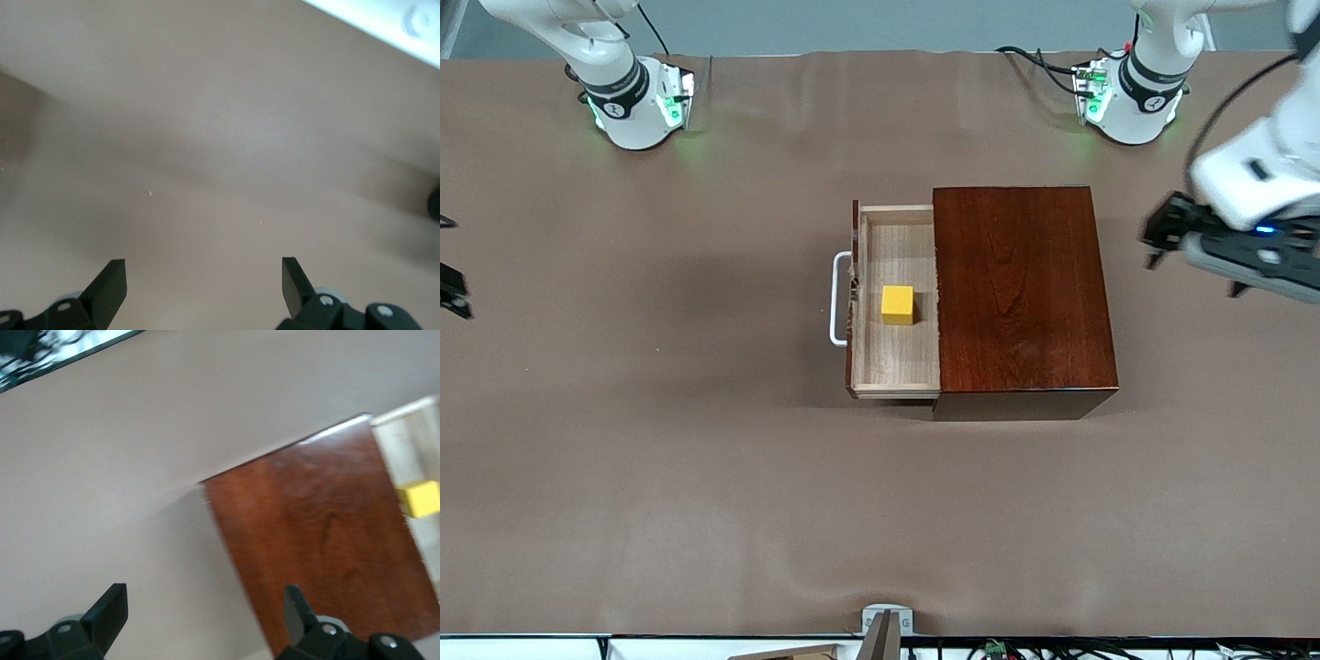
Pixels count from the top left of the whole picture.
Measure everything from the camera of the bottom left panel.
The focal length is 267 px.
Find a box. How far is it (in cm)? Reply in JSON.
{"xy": [324, 537], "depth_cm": 38.3}
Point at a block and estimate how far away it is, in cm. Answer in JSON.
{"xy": [421, 499], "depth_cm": 42.0}
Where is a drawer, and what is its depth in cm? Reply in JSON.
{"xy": [412, 433], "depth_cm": 56.5}
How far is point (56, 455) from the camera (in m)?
0.591
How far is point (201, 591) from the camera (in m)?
0.609
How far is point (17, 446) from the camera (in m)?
0.591
